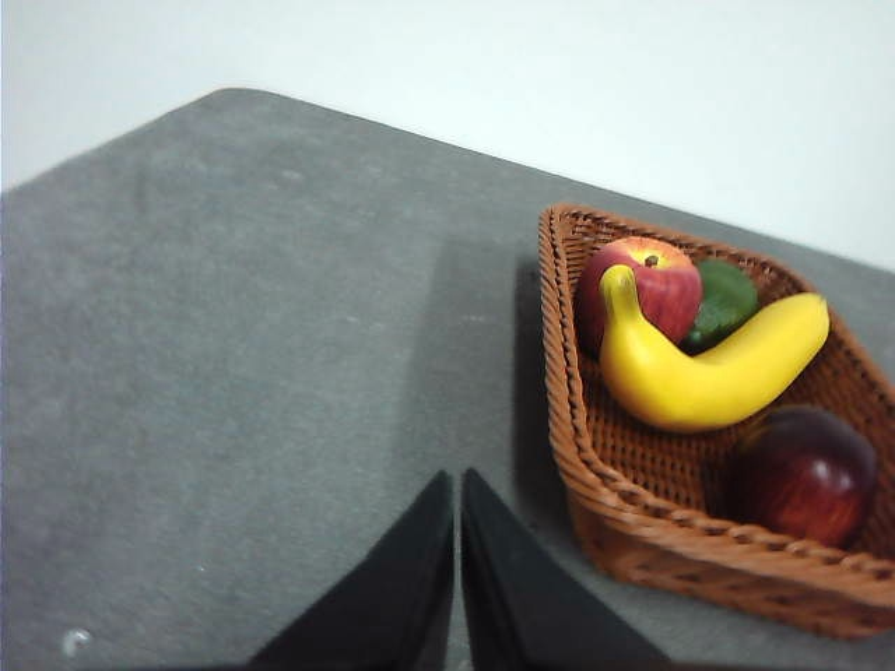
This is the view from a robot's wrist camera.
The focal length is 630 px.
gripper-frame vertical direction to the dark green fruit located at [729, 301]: Down
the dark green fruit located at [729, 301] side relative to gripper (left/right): Right
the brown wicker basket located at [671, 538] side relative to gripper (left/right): Right
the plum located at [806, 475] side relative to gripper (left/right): Right
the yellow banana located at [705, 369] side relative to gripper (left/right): Right
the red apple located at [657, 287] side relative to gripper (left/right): Right
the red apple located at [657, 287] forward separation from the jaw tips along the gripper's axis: 0.223 m
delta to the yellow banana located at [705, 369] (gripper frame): Right 0.122 m; down 0.055 m; forward 0.185 m
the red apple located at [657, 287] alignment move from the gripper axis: Right 0.106 m; down 0.024 m
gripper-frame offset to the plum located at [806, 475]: Right 0.138 m; down 0.071 m; forward 0.115 m
